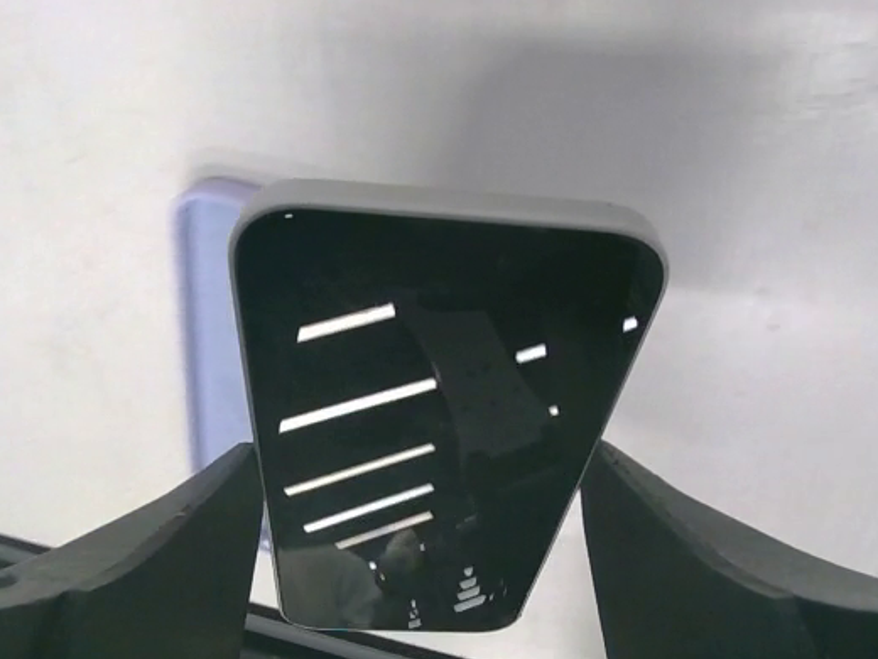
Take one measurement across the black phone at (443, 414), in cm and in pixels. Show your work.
True span ≈ 7.2 cm
Edges: (248, 399), (603, 428)
Span in the image = √((603 - 248)² + (428 - 399)²) = 356 px
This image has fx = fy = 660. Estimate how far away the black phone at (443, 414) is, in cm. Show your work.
Depth = focal length × true span / span in the image = 660 × 7.2 / 356 = 13.3 cm
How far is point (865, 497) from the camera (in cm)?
19.5
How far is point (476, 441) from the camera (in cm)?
14.1
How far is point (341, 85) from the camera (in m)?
0.18
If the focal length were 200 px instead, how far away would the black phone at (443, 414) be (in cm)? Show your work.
Depth = focal length × true span / span in the image = 200 × 7.2 / 356 = 4.0 cm
